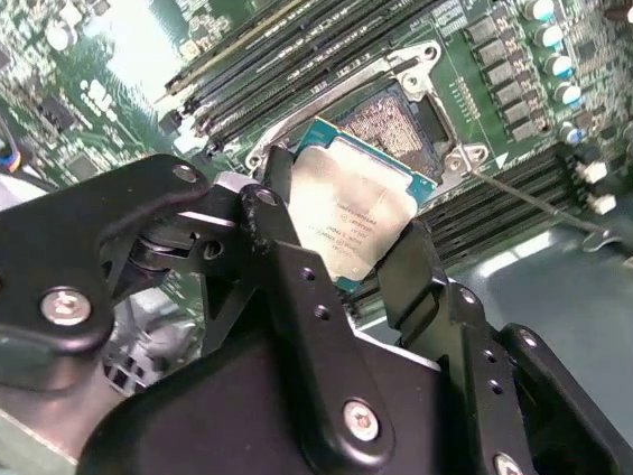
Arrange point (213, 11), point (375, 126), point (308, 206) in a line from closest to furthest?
1. point (308, 206)
2. point (213, 11)
3. point (375, 126)

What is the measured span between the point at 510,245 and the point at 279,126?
146 millimetres

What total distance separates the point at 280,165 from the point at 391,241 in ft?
0.152

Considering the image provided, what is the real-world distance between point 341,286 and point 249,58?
0.107m

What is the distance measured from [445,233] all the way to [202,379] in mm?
201

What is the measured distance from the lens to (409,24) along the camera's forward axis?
0.613 feet

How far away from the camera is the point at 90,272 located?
0.067m

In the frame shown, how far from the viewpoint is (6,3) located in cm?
18.1

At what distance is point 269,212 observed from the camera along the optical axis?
107 millimetres

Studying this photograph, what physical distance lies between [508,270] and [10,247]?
24.0 centimetres

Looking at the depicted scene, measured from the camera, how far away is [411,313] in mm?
129

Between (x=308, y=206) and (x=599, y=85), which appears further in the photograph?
(x=599, y=85)

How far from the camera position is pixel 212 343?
0.099 meters

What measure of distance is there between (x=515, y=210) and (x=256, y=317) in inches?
7.47

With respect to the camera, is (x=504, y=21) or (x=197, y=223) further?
(x=504, y=21)

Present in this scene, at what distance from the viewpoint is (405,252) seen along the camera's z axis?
14.4 centimetres

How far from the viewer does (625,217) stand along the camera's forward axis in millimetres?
225

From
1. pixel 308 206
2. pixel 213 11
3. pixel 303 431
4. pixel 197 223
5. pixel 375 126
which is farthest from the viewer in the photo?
pixel 375 126

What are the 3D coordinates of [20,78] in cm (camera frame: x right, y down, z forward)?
(-13.5, -7.2, 19.7)

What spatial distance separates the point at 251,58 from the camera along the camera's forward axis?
19.2 cm

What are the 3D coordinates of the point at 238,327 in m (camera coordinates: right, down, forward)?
(-0.016, 0.019, 0.093)

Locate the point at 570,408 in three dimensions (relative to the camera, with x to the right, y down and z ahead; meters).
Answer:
(0.055, 0.037, 0.095)
